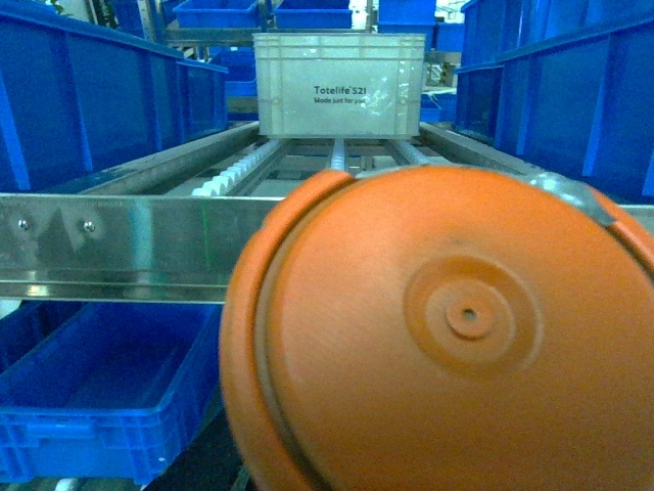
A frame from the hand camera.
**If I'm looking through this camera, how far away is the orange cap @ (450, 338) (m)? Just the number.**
0.067

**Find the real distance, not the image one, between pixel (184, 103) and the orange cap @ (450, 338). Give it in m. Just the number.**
0.920

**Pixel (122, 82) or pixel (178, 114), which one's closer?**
pixel (122, 82)

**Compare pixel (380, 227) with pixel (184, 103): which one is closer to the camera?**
pixel (380, 227)

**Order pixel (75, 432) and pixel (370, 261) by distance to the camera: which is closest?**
pixel (370, 261)

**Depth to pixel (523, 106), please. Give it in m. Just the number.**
0.612

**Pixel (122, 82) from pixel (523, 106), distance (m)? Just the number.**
0.572

